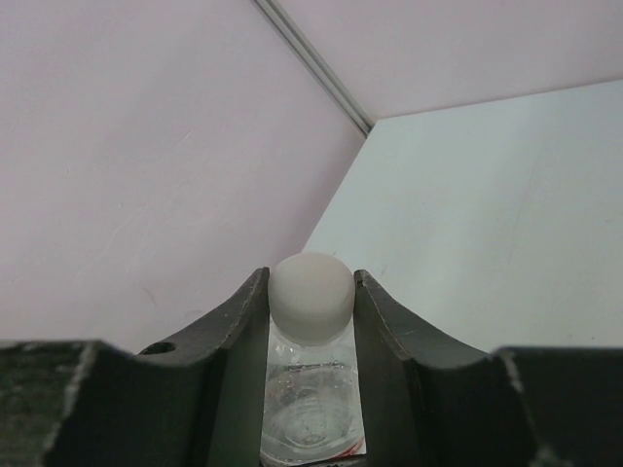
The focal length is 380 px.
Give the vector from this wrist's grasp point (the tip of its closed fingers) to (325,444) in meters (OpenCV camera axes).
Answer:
(0.007, 0.098, 0.059)

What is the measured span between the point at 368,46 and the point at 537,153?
398mm

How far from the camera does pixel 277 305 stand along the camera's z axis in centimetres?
13.3

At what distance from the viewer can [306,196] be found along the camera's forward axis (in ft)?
3.051

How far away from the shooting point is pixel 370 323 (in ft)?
0.330

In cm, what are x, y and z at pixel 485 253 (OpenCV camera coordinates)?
(24.7, 2.6, 55.3)

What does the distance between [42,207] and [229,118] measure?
0.374 metres

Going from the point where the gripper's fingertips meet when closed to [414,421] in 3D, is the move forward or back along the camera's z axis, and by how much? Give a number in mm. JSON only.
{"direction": "back", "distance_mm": 90}

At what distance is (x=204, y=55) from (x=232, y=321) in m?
0.773

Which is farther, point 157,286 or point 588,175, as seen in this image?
point 157,286

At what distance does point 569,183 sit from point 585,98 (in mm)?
165

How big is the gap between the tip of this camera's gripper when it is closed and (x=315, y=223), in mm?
807

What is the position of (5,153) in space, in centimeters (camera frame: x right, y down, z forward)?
(-46.9, -12.5, 56.8)

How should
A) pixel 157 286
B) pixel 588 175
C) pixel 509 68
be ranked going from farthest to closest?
pixel 157 286 → pixel 509 68 → pixel 588 175

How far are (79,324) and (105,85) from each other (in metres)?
0.415

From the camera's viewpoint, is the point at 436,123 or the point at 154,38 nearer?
the point at 154,38

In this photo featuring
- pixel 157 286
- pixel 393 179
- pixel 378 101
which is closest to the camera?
pixel 157 286

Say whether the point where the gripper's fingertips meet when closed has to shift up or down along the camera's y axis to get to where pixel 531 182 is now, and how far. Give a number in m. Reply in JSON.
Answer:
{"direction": "up", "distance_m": 0.097}

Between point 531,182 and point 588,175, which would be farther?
point 531,182

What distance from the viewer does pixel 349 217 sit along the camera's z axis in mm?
821

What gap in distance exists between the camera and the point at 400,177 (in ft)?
2.561

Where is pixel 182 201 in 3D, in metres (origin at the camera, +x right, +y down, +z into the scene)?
(-0.261, -0.066, 0.744)

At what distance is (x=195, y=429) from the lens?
0.061 meters

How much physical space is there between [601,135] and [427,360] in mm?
626

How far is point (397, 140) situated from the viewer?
0.861 metres

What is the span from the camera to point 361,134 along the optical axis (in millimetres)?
1023

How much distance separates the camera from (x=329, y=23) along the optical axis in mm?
773
